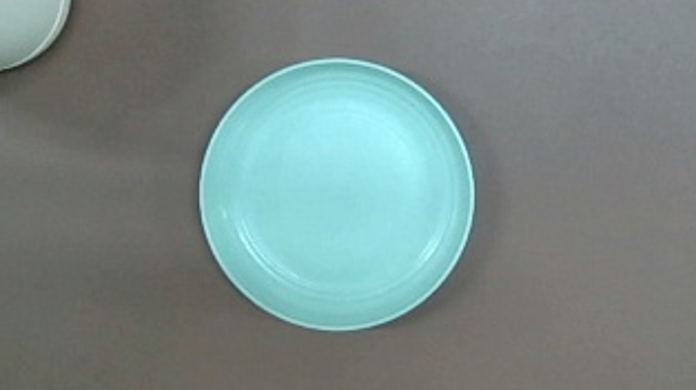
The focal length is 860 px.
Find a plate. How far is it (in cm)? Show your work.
Pixel: (338, 176)
Opposite edges: (200, 195), (473, 195)
Apparent size = 473 - 200 = 273 px
Real size ≈ 19.8 cm
Depth = focal length · real size / apparent size = 860 · 19.8 / 273 = 62.4 cm
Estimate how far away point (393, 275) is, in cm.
63.5
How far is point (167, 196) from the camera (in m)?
0.638
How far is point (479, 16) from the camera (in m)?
0.638
